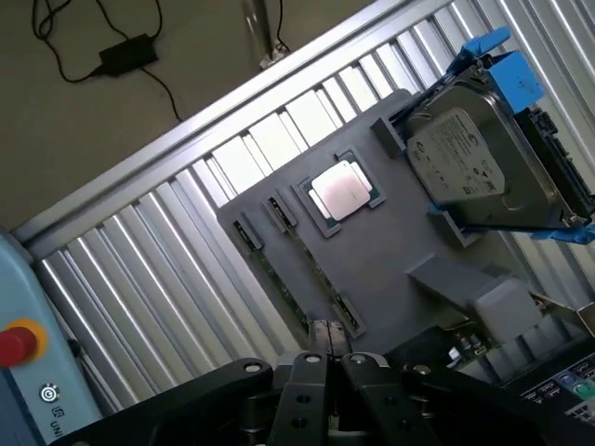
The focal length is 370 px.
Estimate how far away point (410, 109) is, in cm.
27.3
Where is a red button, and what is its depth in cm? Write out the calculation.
Pixel: (17, 341)
Opposite edges: (18, 327), (18, 364)
Apparent span = 364 - 327 = 37 px
True span ~ 2.9 cm
Distance from the camera = focal length * true span / apparent span = 370 * 2.9 / 37 = 29.0 cm
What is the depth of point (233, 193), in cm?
34.1
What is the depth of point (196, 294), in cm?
34.5
